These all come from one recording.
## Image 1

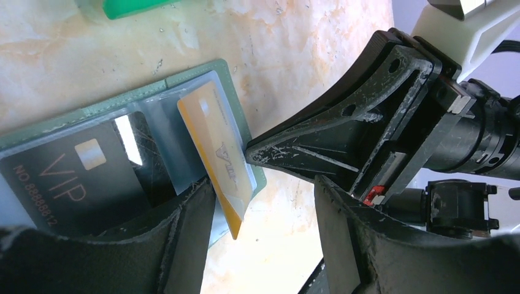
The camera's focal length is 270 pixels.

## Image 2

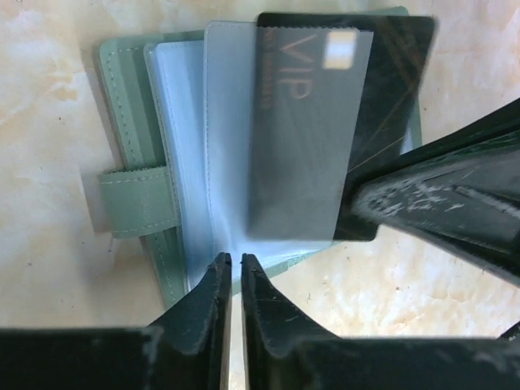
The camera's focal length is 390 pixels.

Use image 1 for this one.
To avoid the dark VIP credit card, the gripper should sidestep right.
